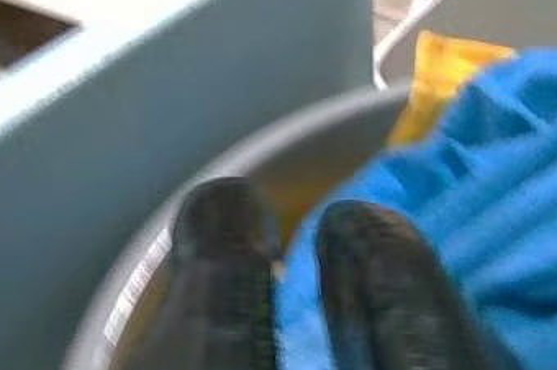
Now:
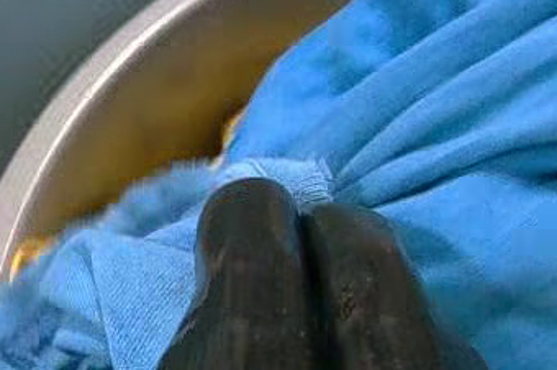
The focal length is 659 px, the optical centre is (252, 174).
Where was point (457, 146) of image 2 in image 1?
[473, 273]
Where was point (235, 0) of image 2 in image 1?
[270, 163]
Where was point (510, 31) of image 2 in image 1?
[502, 183]
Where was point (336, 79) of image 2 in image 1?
hidden
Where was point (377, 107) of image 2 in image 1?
hidden
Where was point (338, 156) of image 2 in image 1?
hidden
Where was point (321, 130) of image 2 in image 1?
hidden
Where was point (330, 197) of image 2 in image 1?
hidden
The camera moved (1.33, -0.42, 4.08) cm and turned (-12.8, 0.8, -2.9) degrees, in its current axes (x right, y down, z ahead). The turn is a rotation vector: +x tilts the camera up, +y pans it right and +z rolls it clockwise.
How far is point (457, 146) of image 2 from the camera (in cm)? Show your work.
Same point in image 1: (473, 273)
Lens distortion: small
Corrected for the turn = (473, 273) rotated by (12.8, -0.8, 2.9) degrees = (459, 136)
Disparity in y = 136 - 146 = -10 px
Pixels from centre = 136 - 174 = -38 px
Depth = (focal length * move down - pixels from centre * move ahead) / disparity = (659 * (-0.42) - (-38) * 4.08) / (-10) = (-276.78 - (-155.04)) / (-10) = -121.74 / (-10) = 12.2 cm
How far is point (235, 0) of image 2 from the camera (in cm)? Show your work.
Same point in image 1: (270, 163)
Lens distortion: small
Corrected for the turn = (270, 163) rotated by (12.8, -0.8, 2.9) degrees = (266, 13)
Disparity in x = 266 - 235 = 31 px
Pixels from centre = 266 - 252 = 14 px
Depth = (focal length * move right - pixels from centre * move ahead) / disparity = (659 * 1.33 - 14 * 4.08) / 31 = (876.47 - 57.12) / 31 = 819.35 / 31 = 26.4 cm
